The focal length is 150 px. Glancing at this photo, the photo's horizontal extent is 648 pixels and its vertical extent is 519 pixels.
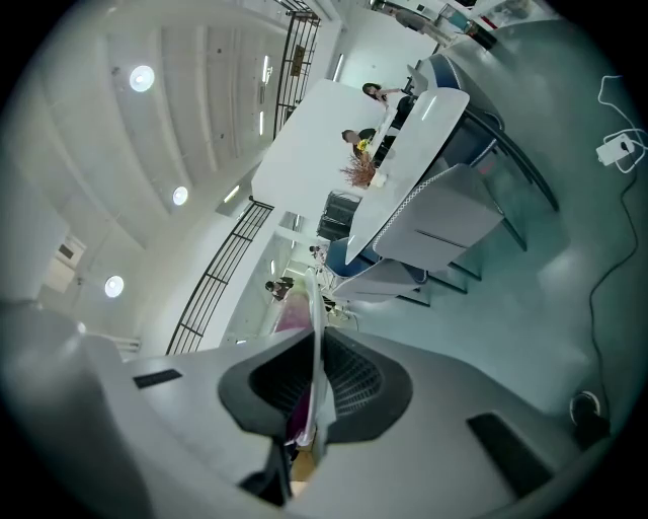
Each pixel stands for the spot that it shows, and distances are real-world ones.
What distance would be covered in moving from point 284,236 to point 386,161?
14.424 feet

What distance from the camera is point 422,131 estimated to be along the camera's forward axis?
0.523 metres

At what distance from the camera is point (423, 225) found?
41.0 cm

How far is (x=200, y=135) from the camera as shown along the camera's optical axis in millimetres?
3932

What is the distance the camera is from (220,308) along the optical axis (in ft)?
11.347

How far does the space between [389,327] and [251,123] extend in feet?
32.091

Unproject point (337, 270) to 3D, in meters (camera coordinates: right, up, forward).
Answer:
(0.166, -0.158, 1.668)

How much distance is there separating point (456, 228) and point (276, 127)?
649.5 cm

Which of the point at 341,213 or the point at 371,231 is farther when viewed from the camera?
the point at 341,213

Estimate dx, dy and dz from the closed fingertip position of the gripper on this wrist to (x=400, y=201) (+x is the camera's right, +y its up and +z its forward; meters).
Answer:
(0.343, 0.289, 0.492)

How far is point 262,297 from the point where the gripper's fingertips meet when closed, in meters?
7.102

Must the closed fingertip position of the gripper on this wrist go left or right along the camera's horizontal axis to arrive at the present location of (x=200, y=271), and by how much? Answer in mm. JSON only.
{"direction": "left", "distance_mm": 3560}

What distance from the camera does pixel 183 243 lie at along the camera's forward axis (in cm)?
392.9

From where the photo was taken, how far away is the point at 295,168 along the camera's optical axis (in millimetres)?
3934

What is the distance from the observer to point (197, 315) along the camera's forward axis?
3.280 metres

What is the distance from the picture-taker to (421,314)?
1.137 meters

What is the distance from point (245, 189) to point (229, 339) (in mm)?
6596

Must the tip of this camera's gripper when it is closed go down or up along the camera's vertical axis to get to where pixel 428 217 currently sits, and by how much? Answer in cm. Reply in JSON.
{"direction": "up", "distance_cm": 16.4}

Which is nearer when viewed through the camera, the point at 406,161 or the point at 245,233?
the point at 406,161

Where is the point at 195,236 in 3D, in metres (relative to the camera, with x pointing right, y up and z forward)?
(-4.164, 0.629, 4.170)

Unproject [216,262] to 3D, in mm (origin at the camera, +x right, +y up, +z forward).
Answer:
(-3208, -188, 4071)

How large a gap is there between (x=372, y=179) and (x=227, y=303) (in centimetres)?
427.1

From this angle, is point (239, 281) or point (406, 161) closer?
point (406, 161)

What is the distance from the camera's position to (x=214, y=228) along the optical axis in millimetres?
4506

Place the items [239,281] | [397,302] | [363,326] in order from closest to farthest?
[397,302]
[363,326]
[239,281]

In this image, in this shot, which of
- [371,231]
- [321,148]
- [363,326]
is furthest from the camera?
[321,148]

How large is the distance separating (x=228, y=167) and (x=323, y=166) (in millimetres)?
5196
